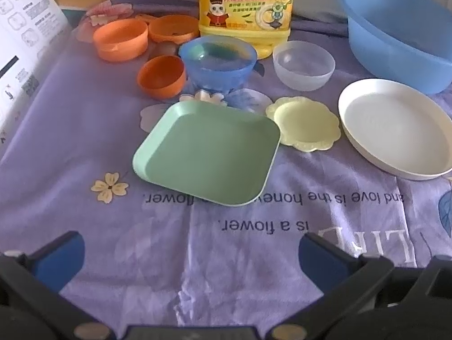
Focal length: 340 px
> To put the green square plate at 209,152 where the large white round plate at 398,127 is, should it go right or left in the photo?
right
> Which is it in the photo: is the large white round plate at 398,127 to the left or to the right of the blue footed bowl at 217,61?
right
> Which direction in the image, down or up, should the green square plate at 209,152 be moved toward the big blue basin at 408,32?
up
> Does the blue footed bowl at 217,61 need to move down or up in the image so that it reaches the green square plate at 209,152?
down
